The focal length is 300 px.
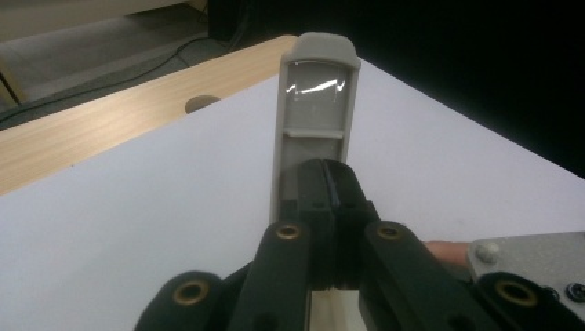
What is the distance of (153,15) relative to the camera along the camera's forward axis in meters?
1.898

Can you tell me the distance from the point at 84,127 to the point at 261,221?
0.754 ft

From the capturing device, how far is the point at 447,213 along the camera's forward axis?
11.71 inches

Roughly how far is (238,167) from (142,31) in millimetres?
1870

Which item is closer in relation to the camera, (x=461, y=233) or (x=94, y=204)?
(x=94, y=204)

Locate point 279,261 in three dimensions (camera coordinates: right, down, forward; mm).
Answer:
(-3, 20, 62)

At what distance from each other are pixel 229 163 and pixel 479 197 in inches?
10.47

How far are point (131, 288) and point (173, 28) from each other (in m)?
1.976

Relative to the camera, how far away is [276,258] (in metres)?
0.063

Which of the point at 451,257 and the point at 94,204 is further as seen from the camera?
the point at 94,204

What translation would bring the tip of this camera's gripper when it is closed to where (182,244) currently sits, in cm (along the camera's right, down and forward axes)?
(-9.5, 5.4, 11.9)

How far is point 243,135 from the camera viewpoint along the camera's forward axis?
32.2 centimetres

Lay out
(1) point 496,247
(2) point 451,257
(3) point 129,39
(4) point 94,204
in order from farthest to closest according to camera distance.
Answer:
(3) point 129,39 > (4) point 94,204 > (2) point 451,257 > (1) point 496,247

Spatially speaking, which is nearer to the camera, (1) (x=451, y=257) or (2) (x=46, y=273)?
(1) (x=451, y=257)

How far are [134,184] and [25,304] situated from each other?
0.106 m

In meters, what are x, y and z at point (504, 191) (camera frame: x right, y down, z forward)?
(0.236, 0.028, 0.332)

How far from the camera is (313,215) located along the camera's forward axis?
7.9cm

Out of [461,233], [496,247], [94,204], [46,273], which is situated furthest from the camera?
[461,233]

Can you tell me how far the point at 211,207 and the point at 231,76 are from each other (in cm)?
23.9

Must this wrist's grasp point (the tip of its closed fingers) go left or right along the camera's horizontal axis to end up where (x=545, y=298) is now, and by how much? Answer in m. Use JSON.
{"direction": "right", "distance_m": 0.037}

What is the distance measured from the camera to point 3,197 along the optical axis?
234 millimetres

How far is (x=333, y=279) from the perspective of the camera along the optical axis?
3.11 inches

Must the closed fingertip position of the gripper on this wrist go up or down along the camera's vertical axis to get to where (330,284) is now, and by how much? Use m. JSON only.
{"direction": "down", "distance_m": 0.023}

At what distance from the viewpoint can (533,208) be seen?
32.0cm

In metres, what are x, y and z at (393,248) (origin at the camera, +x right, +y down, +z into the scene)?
(0.022, 0.018, 0.066)

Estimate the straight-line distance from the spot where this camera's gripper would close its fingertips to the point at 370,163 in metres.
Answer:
0.226

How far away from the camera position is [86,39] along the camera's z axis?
1.615 meters
